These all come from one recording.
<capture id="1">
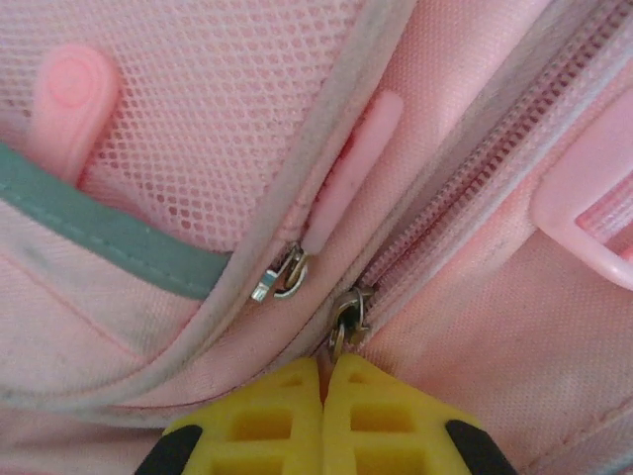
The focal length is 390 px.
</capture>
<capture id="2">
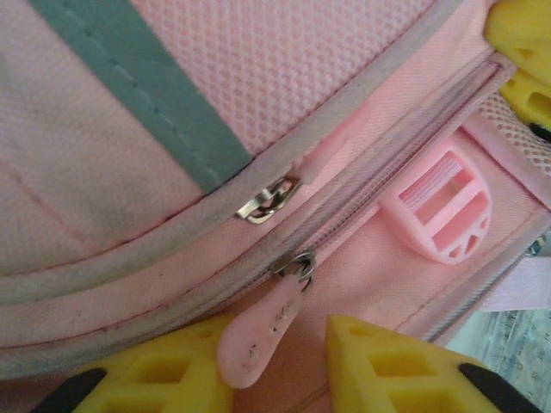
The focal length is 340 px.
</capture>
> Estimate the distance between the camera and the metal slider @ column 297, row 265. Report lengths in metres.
around 0.084 m
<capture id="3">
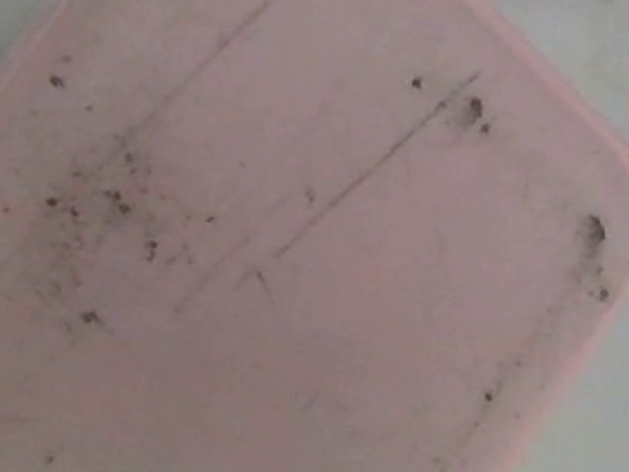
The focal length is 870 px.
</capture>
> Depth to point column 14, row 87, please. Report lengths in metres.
around 0.093 m
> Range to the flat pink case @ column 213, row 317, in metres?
around 0.099 m
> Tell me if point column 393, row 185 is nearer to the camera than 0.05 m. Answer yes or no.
no
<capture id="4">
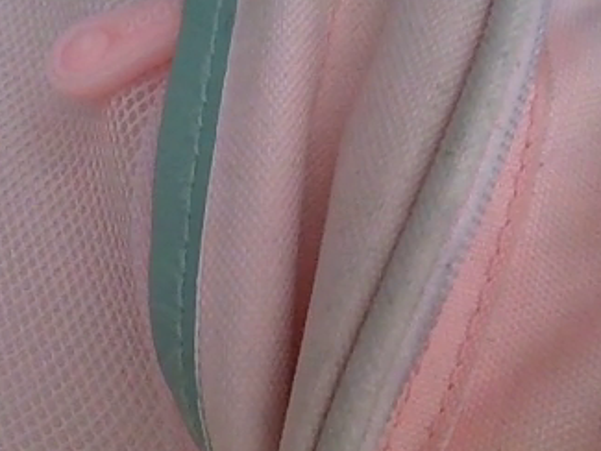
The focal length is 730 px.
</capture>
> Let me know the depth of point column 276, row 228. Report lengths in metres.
around 0.093 m
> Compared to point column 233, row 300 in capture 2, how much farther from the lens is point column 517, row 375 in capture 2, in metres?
around 0.082 m
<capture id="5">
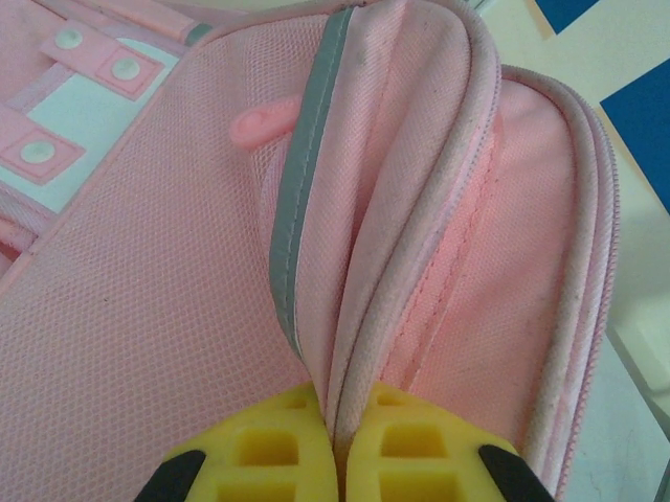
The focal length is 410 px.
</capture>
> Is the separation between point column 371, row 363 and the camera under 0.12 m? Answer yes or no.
yes
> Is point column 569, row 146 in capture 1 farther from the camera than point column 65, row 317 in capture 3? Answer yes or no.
no
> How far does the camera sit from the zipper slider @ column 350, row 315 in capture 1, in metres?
around 0.086 m
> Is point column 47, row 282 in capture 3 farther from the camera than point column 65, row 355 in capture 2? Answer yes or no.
yes
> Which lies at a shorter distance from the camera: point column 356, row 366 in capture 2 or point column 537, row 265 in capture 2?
point column 356, row 366 in capture 2
